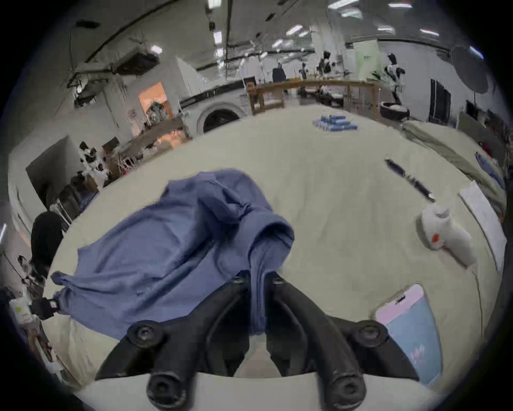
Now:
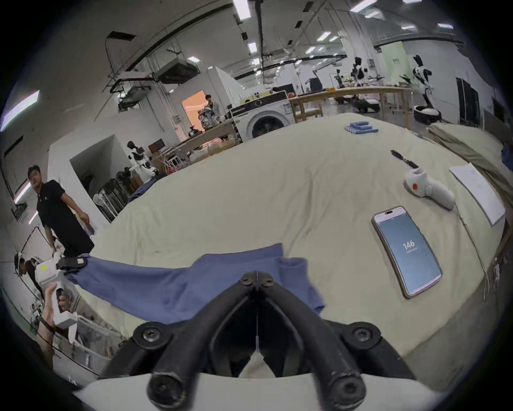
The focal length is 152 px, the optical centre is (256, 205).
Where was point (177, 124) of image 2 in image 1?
[132, 119]
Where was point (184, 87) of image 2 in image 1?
[142, 78]
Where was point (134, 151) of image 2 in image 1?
[86, 152]
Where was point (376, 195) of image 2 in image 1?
[381, 255]
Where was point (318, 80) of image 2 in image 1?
[281, 70]
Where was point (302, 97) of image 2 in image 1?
[262, 88]
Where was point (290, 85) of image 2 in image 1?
[252, 78]
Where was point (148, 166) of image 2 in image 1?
[101, 168]
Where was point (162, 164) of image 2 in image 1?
[115, 166]
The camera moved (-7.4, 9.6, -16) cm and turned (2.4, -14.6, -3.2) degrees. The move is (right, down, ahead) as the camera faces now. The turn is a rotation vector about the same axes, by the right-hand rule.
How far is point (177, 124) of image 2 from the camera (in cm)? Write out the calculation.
Same point in image 1: (132, 119)
Lens distortion: too large to triangulate
Estimated depth ≈ 530.7 cm
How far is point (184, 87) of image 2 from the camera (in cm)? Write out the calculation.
Same point in image 1: (142, 78)
Lens distortion: too large to triangulate
Estimated depth ≈ 468.6 cm
